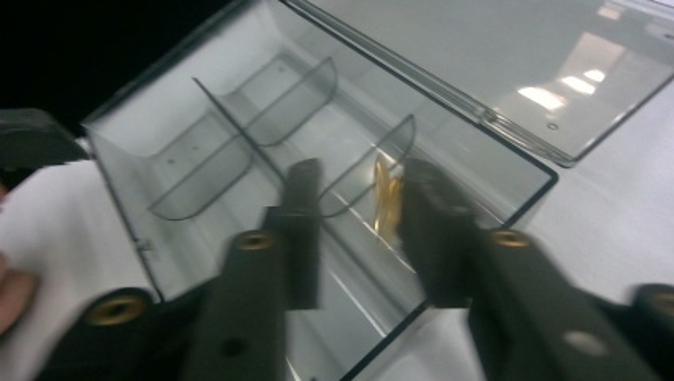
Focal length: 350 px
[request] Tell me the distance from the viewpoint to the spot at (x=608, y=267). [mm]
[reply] about 125 mm
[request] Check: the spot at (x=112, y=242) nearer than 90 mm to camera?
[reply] no
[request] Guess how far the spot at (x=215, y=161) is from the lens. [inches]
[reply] about 7.1 in
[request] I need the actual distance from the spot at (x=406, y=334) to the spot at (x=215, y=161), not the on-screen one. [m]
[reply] about 0.124 m
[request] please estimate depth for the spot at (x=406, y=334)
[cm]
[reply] about 13.3 cm
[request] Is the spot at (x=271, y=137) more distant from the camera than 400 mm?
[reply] no
